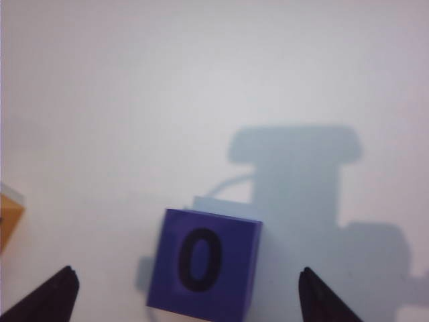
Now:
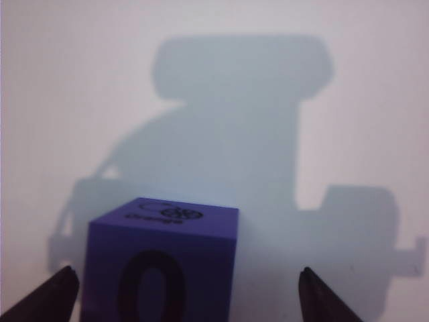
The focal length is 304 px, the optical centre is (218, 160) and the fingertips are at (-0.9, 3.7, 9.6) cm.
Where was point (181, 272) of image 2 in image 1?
[221, 243]
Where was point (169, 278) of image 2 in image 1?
[214, 246]
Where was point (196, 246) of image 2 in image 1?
[232, 226]
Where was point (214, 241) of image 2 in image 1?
[243, 224]
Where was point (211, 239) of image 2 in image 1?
[242, 223]
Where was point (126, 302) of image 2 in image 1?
[185, 261]
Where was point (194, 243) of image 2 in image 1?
[231, 224]
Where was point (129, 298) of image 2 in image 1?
[187, 258]
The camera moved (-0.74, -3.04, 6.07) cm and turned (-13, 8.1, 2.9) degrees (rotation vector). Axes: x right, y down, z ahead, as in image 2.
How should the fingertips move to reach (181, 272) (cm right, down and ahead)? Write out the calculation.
Same point in image 1: (221, 243)
Lens distortion: small
Without the rotation = (221, 243) rotated by (13, -8.1, -2.9) degrees = (181, 173)
Disparity in y = 173 - 272 = -99 px
Pixels from centre = 173 - 160 = 13 px
Depth = (focal length * move down - pixels from centre * move ahead) / disparity = (304 * (-3.04) - 13 * 6.07) / (-99) = (-924.16 - 78.91) / (-99) = -1003.07 / (-99) = 10.1 cm
Right of the camera = (x - centre x) * depth / focal length = (181 - 218) * 10.1 / 304 = -1.2 cm
Down from the camera = (y - centre y) * depth / focal length = (272 - 160) * 10.1 / 304 = 3.7 cm
Offset = (right, down, depth) - fingertips = (-1.2, 3.7, 10.1) - (-0.9, 3.7, 9.6) = (-0.3, 0.0, 0.5) cm
Between the fingers? yes
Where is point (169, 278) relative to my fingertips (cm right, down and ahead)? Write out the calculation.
Same point in image 1: (214, 246)
Lens distortion: small
Without the rotation = (214, 246) rotated by (13, -8.1, -2.9) degrees = (174, 176)
Disparity in y = 176 - 278 = -102 px
Pixels from centre = 176 - 160 = 16 px
Depth = (focal length * move down - pixels from centre * move ahead) / disparity = (304 * (-3.04) - 16 * 6.07) / (-102) = (-924.16 - 97.12) / (-102) = -1021.28 / (-102) = 10.0 cm
Right of the camera = (x - centre x) * depth / focal length = (169 - 218) * 10.0 / 304 = -1.6 cm
Down from the camera = (y - centre y) * depth / focal length = (278 - 160) * 10.0 / 304 = 3.9 cm
Offset = (right, down, depth) - fingertips = (-1.6, 3.9, 10.0) - (-0.9, 3.7, 9.6) = (-0.7, 0.2, 0.4) cm
Between the fingers? yes
